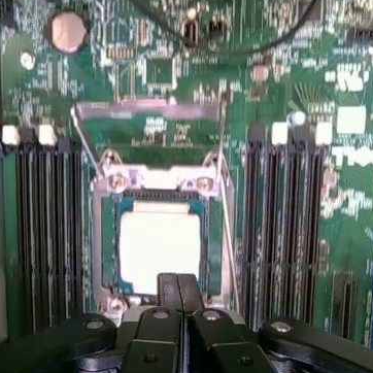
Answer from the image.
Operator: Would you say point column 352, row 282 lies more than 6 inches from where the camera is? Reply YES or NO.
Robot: YES
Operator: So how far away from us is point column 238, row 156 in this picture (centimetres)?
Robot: 21.8 centimetres
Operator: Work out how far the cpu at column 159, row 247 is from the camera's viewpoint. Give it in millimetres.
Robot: 218 millimetres
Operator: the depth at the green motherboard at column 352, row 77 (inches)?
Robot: 8.2 inches
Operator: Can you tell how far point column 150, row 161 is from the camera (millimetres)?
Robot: 220 millimetres
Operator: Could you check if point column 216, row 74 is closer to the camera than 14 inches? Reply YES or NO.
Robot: YES
